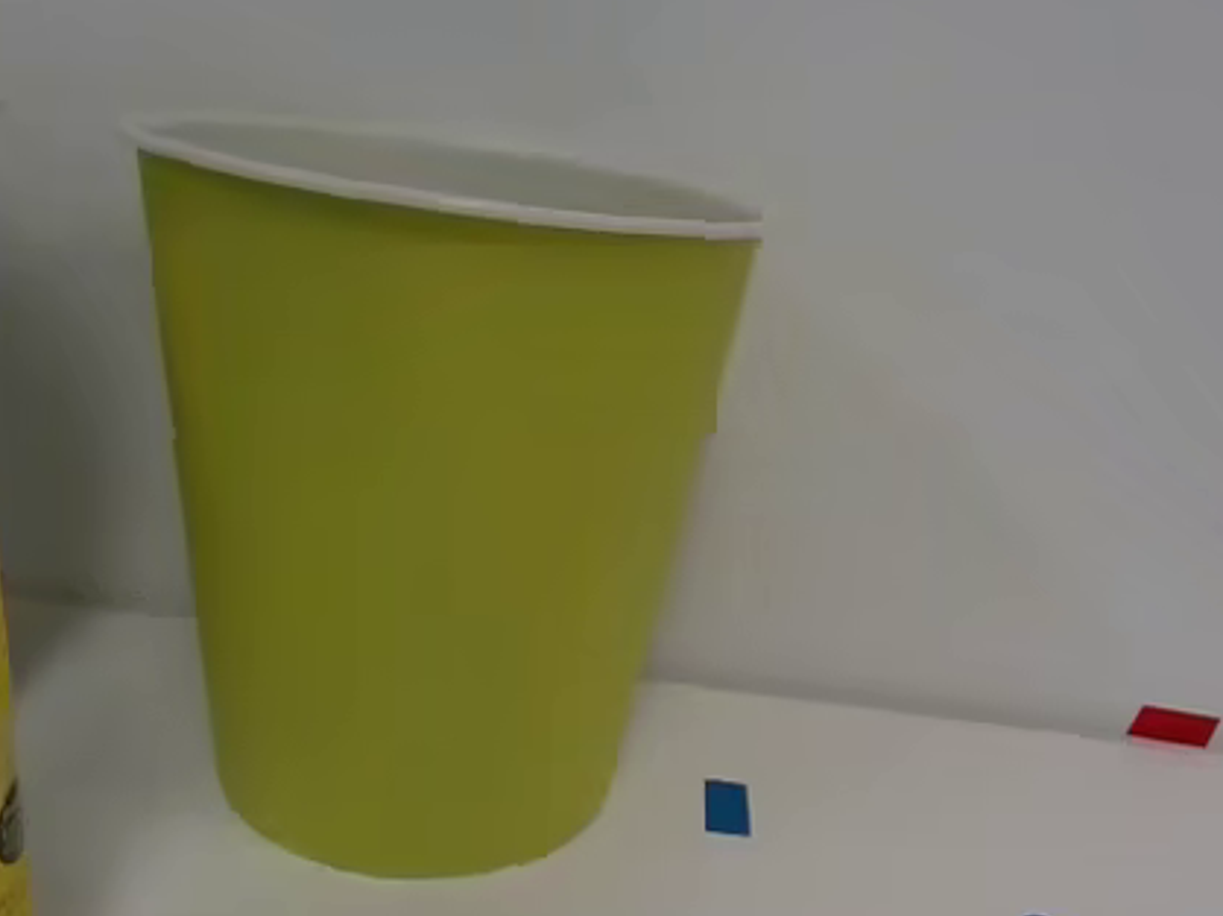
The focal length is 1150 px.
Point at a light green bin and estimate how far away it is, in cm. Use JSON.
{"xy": [443, 539], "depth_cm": 34.3}
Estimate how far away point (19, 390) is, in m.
0.51
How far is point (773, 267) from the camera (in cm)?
48.9
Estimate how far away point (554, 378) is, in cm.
32.3
